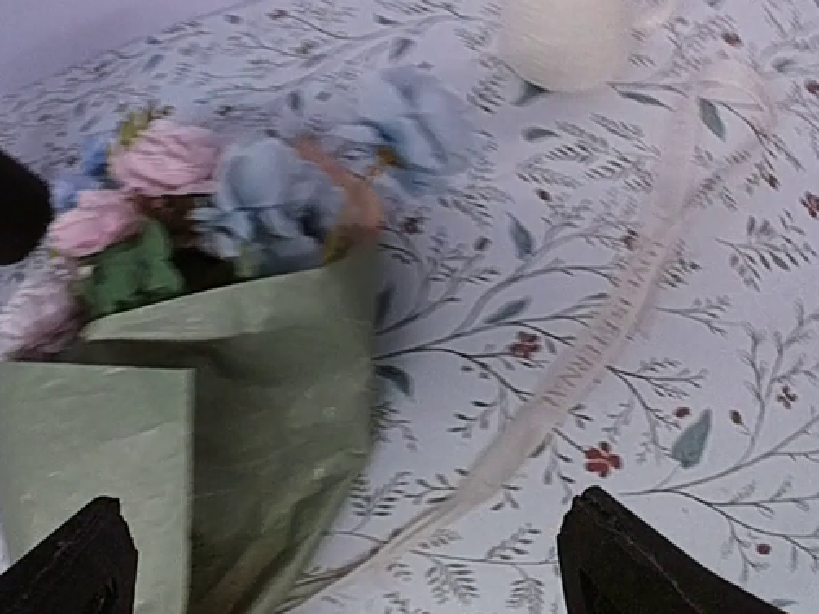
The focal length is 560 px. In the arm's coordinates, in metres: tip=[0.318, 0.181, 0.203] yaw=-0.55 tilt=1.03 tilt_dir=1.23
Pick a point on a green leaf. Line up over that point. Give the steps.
Green leaf: at (689, 445)
Spot straight below the gripper: (476, 537)
Gap right in the image ≈ 0.116 m
Gap up in the image ≈ 0.028 m
Image right, in the arm's axes = (cos(yaw), sin(yaw)) = (cos(-0.55), sin(-0.55)) = (0.853, -0.523)
Image up, in the arm's axes = (-sin(yaw), cos(yaw)) = (0.523, 0.853)
Move = gap right × image right + gap up × image up = 0.116 × (0.853, -0.523) + 0.028 × (0.523, 0.853) = (0.114, -0.037) m
New position = tip + move = (0.318, 0.181) + (0.114, -0.037) = (0.432, 0.144) m
Distance to move = √(0.114² + (-0.037)²) = 0.120 m
Lined up already (within 0.02 m)? 0.120 ≥ 0.02, so no
